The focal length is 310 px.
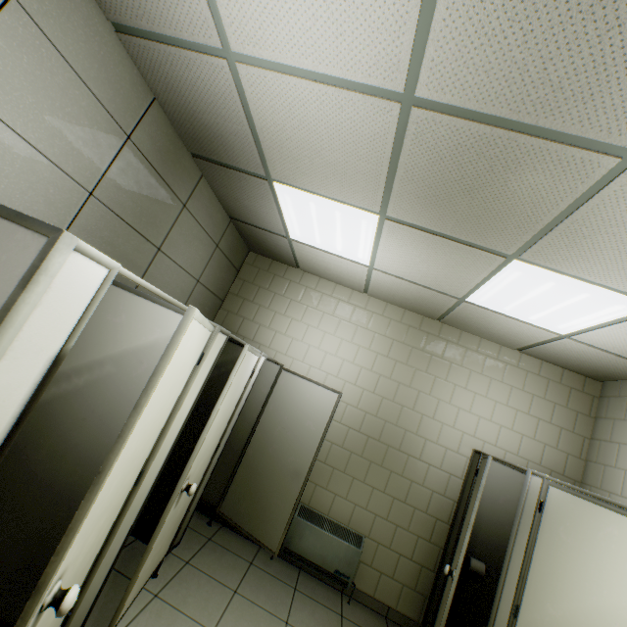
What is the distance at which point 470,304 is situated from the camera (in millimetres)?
3266

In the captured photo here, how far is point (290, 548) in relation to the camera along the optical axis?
133 inches

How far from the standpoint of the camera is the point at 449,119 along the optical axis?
152cm

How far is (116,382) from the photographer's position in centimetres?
185

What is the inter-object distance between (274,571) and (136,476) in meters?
2.51

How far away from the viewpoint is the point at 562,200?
66.1 inches

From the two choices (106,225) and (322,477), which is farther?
(322,477)

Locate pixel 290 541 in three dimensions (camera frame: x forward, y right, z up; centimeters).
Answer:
(340, -25, -247)

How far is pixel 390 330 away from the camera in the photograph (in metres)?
4.14

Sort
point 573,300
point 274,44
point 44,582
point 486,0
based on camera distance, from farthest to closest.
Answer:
point 573,300 → point 274,44 → point 486,0 → point 44,582

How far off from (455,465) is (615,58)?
375 cm

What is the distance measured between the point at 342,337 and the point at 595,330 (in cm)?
253

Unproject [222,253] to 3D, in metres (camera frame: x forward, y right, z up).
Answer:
(3.96, -1.14, 0.76)

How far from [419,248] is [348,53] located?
1589mm

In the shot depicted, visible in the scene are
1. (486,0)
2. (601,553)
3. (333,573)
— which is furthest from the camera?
(333,573)

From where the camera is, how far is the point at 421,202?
214 centimetres

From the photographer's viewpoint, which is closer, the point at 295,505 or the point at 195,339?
the point at 195,339

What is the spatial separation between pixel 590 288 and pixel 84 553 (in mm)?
3242

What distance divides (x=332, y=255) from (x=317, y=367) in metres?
1.48

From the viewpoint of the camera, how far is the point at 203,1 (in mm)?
1487

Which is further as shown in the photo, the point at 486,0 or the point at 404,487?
the point at 404,487

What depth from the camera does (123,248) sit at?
2.52 metres

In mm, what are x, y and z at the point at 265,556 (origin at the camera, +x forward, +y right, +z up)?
(3439, -521, -2671)
